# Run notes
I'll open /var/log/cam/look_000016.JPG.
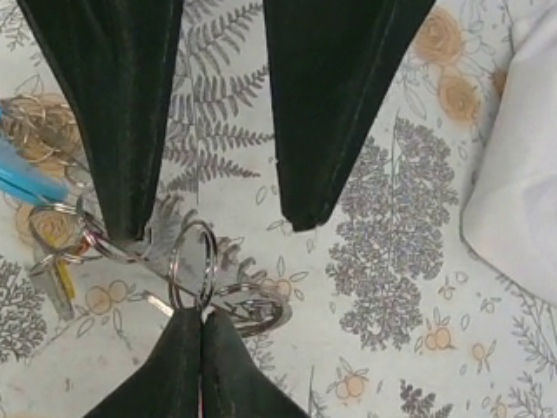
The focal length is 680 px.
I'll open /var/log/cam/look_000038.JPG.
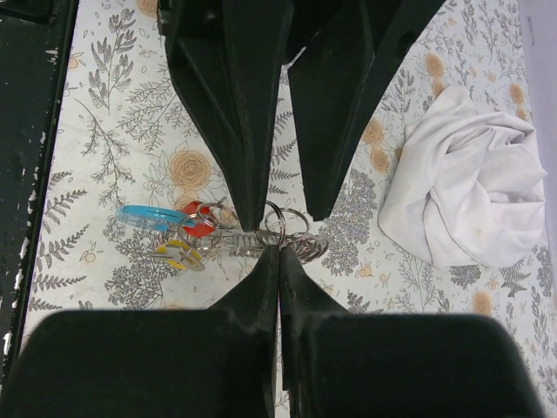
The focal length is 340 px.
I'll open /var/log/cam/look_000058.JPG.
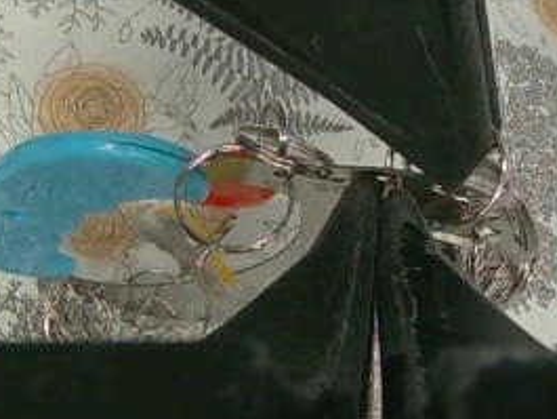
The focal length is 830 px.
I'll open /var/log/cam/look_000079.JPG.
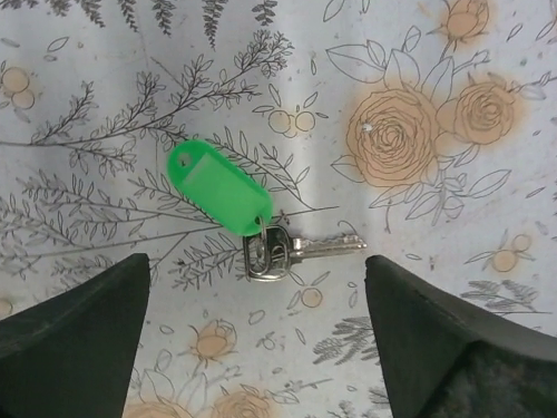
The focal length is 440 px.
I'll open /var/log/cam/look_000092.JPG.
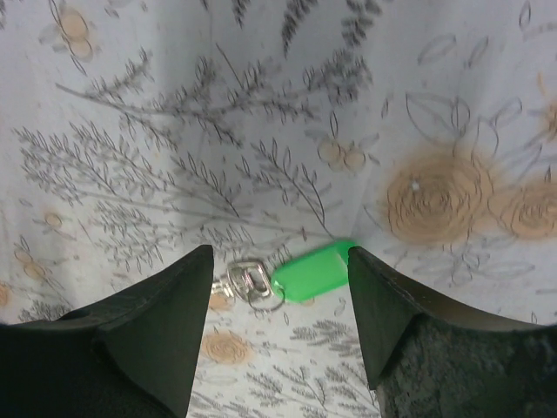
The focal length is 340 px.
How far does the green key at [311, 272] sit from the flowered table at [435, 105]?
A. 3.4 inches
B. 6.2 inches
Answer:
A
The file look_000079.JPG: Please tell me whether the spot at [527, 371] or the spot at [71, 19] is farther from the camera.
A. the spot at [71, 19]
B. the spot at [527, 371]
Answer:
A
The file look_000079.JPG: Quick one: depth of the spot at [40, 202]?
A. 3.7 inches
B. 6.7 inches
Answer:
B
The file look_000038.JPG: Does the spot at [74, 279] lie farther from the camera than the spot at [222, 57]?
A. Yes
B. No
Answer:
A
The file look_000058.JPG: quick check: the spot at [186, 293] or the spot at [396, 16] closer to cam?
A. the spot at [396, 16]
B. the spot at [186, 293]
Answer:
A
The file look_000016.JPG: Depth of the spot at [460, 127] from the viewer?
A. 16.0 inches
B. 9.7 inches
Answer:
A
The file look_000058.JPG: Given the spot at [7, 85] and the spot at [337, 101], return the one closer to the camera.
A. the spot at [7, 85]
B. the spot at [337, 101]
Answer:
B
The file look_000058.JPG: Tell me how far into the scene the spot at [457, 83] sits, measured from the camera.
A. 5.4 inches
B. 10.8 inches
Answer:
A
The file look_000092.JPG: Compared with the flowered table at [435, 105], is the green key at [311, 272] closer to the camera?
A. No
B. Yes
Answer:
A
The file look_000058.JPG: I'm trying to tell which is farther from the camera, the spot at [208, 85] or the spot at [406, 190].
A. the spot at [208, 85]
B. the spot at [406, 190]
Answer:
A
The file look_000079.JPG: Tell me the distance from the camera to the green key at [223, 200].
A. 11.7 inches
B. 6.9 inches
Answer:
B
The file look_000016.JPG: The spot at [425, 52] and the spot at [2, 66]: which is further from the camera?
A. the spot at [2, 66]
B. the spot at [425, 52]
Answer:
B
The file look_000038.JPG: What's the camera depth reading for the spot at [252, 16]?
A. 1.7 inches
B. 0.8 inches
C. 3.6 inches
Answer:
C
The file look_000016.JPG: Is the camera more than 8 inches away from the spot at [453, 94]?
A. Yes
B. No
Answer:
A
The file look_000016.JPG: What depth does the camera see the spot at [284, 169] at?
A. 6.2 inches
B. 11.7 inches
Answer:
A
